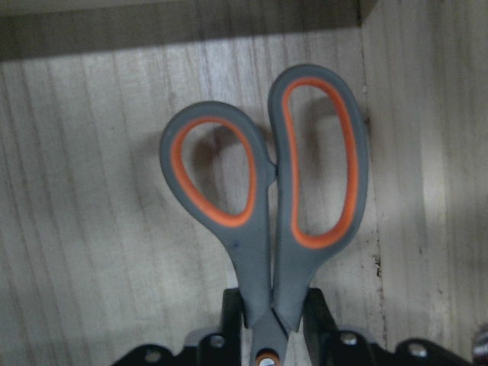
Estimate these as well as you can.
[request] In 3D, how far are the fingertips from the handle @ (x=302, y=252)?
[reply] 1.7 inches
